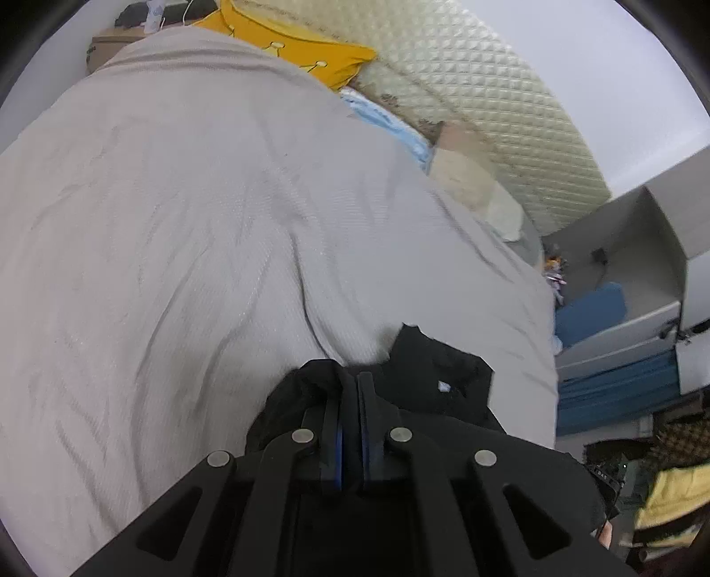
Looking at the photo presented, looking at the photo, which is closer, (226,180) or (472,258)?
(226,180)

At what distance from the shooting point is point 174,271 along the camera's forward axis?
29.6 cm

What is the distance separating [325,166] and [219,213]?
23.4 centimetres

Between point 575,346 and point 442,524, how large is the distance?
1.557m

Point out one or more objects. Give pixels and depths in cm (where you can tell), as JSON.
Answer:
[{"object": "black garment", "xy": [437, 377]}, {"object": "grey bedspread", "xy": [199, 222], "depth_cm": 32.9}, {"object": "yellow pillow", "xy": [288, 48]}]

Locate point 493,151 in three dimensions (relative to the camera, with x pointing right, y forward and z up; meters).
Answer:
(0.547, 0.822, 0.617)

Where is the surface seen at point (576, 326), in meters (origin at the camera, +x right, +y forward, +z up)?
(1.042, 0.952, -0.076)

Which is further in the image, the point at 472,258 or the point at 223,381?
the point at 472,258

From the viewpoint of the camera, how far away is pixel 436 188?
0.652 meters

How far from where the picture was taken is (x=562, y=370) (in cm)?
144.8

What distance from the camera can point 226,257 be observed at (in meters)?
0.339

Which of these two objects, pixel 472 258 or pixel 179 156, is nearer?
pixel 179 156

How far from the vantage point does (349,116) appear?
1.850 ft

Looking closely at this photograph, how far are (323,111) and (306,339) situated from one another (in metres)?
0.537

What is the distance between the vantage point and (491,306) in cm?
63.6

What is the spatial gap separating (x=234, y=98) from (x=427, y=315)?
0.612 metres

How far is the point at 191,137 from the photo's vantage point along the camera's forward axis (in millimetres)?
348

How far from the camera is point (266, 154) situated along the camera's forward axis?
41.2cm
